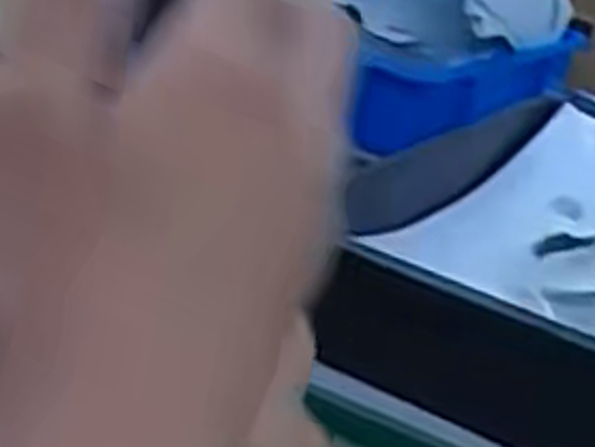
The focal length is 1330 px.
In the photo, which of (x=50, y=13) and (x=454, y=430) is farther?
(x=454, y=430)

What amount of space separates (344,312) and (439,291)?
7.3 centimetres

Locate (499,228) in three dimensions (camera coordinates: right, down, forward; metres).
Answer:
(0.141, 0.004, 0.925)

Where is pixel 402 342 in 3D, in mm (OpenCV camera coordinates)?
(62, 70, 778)

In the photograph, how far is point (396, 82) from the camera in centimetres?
114.0

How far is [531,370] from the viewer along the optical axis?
74.3 centimetres

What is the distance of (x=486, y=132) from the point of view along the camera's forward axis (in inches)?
39.96

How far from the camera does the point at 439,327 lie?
0.756m

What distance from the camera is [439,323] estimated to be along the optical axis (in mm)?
753

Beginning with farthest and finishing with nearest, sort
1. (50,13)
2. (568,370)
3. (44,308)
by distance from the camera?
(568,370) → (50,13) → (44,308)

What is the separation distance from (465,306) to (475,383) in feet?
0.192

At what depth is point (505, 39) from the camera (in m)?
1.205

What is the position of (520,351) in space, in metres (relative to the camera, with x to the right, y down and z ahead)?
(0.124, 0.071, 0.737)

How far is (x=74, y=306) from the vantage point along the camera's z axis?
247 mm

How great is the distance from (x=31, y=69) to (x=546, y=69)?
1.042 meters

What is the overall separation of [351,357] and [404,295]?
0.072 meters

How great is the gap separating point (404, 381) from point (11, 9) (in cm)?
88.4

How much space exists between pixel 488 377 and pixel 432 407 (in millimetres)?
47

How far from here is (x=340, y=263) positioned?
76.6 centimetres

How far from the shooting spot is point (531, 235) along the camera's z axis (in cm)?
91.2

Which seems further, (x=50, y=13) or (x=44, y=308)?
(x=50, y=13)

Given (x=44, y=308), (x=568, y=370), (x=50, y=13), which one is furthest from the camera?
(x=568, y=370)
